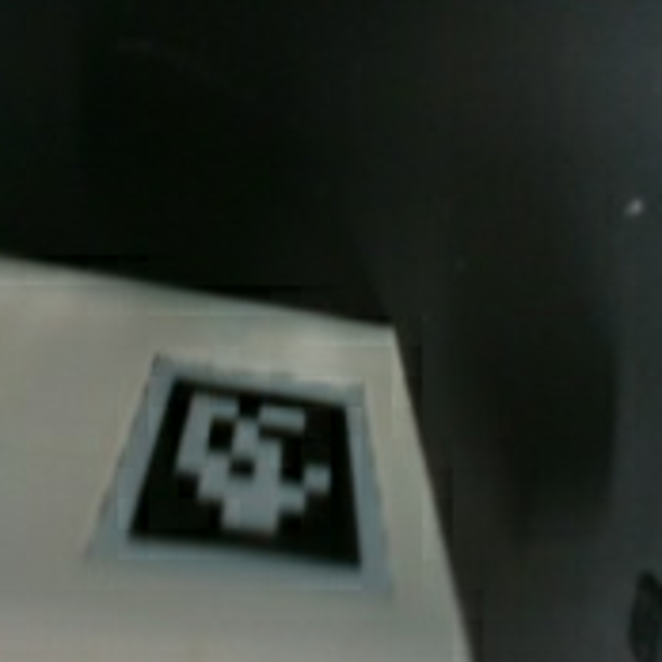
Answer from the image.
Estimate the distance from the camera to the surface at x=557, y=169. 8.5 cm
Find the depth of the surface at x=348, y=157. 8.4 cm
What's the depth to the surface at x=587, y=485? 9.4 cm
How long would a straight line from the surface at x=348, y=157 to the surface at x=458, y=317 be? 2.1 cm
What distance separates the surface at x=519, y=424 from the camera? 9.2 cm
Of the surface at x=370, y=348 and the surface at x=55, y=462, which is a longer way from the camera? the surface at x=370, y=348
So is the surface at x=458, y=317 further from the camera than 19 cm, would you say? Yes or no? no
